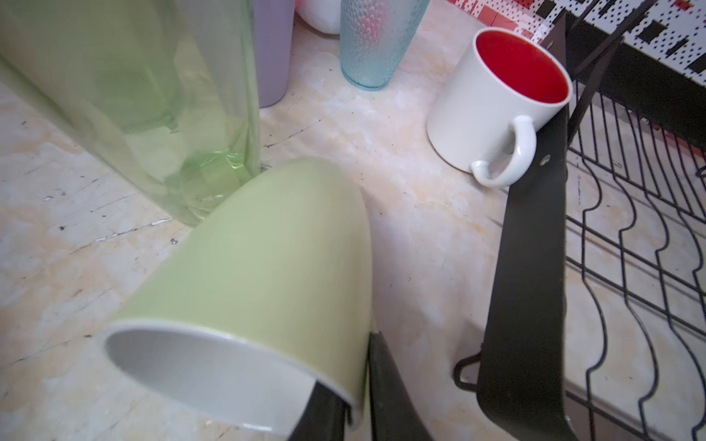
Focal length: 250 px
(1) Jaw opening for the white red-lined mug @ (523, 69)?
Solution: 7.5cm.
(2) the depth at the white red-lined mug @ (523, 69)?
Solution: 21.7cm.
